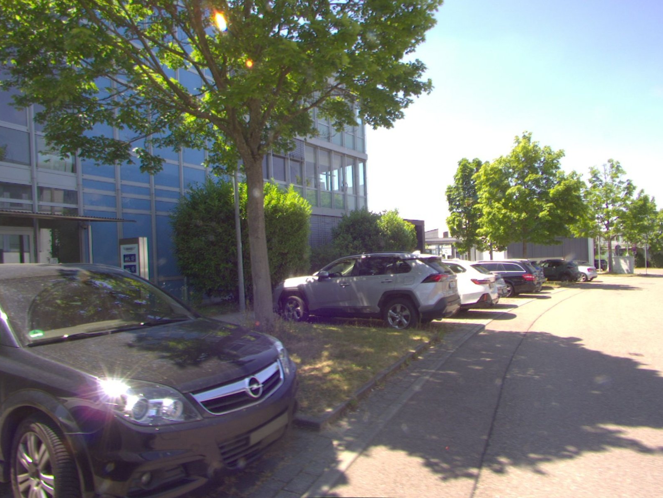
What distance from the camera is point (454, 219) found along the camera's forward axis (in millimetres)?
28720

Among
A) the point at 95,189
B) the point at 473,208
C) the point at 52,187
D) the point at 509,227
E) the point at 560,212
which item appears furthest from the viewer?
the point at 473,208

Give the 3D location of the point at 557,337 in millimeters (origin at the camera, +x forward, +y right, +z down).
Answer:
(8020, 4564, 1712)

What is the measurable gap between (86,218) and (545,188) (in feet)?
72.7

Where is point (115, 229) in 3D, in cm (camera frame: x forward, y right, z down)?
(1338, -693, -59)

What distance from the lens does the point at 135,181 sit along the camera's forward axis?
14.0m

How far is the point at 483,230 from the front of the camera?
81.5 feet

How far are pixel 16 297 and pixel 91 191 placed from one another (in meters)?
11.3

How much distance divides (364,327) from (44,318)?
606cm

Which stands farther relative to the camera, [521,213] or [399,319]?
[521,213]

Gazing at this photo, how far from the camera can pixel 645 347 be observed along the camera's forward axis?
279 inches

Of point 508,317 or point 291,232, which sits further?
point 291,232

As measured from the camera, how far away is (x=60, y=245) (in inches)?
505

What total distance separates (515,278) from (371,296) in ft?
32.4

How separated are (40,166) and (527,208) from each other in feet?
72.6

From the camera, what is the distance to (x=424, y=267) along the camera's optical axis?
8.39 m

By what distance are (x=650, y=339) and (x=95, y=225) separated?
14.7 metres

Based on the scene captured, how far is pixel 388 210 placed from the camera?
21032 millimetres

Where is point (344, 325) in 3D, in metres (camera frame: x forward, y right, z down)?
(8.88, 0.28, 1.60)

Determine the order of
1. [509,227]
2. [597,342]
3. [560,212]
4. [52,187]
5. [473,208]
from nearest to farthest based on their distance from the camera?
[597,342] < [52,187] < [560,212] < [509,227] < [473,208]

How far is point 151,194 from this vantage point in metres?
14.4

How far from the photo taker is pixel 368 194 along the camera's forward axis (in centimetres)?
2579

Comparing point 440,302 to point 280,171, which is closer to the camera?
point 440,302
